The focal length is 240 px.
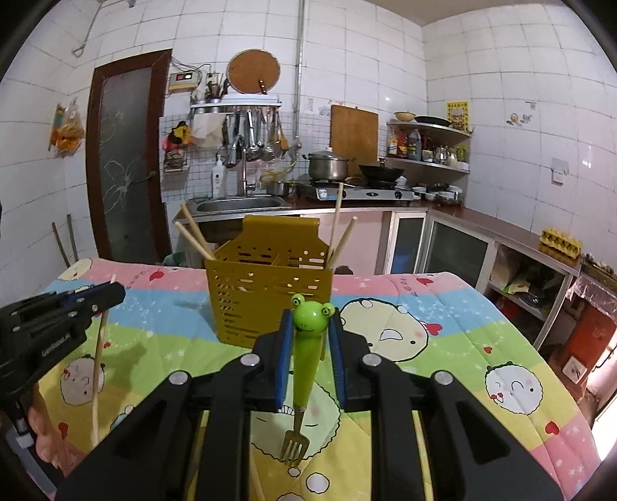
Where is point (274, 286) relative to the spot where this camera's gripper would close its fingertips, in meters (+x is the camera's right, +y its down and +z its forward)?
(-0.040, 0.000, 0.133)

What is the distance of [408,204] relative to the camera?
4.765 feet

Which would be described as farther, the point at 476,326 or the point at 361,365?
the point at 476,326

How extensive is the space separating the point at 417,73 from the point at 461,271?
6.245 feet

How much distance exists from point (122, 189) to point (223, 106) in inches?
35.27

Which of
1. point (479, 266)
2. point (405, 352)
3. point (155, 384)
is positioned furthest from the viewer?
point (479, 266)

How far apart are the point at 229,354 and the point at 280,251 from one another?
159 mm

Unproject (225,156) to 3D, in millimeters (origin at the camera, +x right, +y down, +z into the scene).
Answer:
(-542, -625, 1386)

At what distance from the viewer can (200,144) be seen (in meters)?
1.215

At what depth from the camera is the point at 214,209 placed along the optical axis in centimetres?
118.6

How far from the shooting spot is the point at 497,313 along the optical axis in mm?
319

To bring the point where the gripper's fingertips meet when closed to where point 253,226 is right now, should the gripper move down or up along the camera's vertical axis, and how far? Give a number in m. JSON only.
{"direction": "up", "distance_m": 0.074}

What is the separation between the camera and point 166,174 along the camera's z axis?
131.8 cm

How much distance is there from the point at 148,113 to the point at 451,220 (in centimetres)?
209.3

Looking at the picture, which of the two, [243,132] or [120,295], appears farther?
[243,132]

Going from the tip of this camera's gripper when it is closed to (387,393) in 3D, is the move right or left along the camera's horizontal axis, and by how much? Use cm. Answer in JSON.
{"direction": "right", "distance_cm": 2.2}

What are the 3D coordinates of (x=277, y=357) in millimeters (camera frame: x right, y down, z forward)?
(-11, 37, 78)

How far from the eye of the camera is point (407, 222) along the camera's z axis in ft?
4.712

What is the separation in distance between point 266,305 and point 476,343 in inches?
12.27

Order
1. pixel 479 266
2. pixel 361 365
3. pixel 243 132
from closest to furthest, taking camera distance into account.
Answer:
pixel 361 365 < pixel 479 266 < pixel 243 132

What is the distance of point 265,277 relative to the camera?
260 mm

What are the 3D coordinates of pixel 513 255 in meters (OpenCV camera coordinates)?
(1.192, 0.015, 1.001)

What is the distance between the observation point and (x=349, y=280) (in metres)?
0.465

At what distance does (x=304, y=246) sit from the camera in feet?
1.056

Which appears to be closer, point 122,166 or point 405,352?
point 405,352

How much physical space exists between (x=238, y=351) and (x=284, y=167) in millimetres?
1459

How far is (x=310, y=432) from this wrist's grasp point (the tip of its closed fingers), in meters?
0.153
